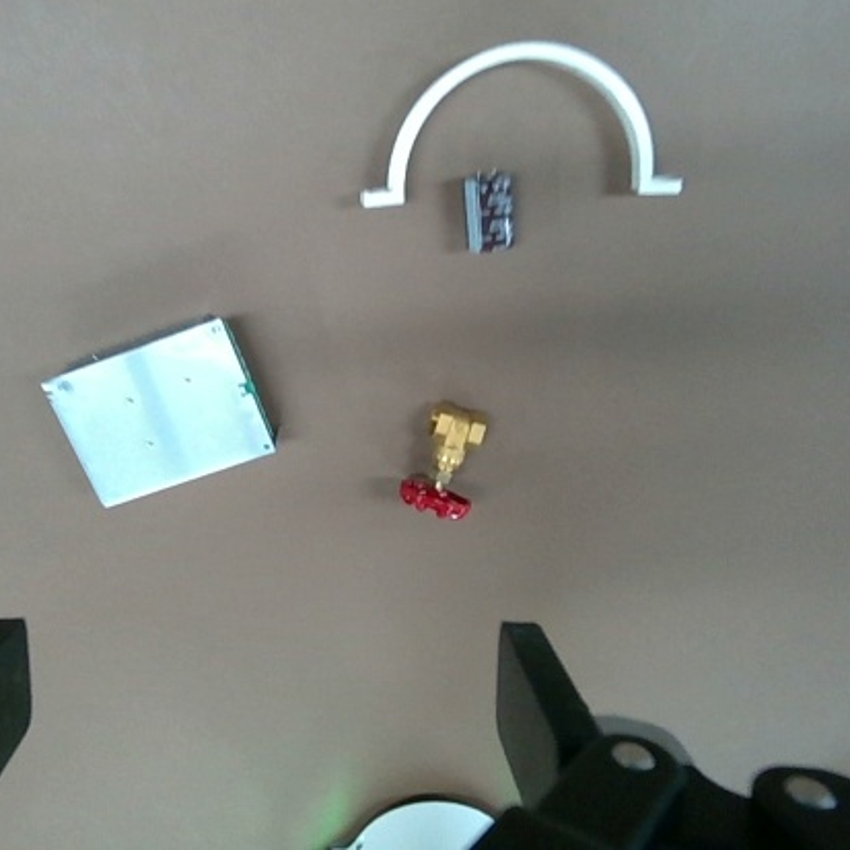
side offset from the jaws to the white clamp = 0.136 metres to the right
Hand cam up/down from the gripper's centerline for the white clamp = up
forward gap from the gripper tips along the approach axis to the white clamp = 0.333 metres
